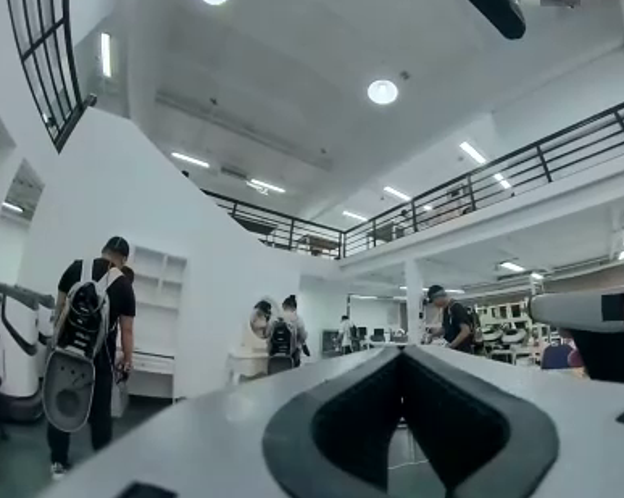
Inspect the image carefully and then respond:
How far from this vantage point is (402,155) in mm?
5738

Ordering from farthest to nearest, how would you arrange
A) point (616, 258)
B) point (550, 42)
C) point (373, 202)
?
point (373, 202), point (616, 258), point (550, 42)

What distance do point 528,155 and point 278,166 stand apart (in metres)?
6.912

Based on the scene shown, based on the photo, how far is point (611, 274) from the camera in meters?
3.404

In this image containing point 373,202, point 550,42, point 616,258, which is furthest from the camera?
point 373,202

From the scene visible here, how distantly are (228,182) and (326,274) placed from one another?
520.9cm

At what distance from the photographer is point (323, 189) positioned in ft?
28.210

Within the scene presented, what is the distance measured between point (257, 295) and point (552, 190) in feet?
14.372

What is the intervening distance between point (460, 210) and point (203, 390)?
4.986 meters

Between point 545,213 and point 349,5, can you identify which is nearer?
point 545,213

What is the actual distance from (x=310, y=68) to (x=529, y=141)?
4552 millimetres

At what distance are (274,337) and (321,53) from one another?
5018mm

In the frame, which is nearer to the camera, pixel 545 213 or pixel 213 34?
pixel 545 213

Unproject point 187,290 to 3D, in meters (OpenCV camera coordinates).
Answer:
(-1.627, 0.544, 3.258)

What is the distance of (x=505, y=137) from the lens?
3112 millimetres

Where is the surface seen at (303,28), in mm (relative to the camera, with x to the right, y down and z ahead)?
(-459, -4045, 3684)

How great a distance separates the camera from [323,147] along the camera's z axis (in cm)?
659.7

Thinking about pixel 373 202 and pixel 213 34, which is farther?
pixel 373 202

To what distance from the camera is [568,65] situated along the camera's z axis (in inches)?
72.19

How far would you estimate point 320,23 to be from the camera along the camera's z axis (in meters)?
3.526

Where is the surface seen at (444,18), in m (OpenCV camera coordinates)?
(1.931, -4.027, 2.726)

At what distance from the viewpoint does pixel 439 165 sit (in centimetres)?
603.6

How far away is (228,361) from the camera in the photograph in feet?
11.001
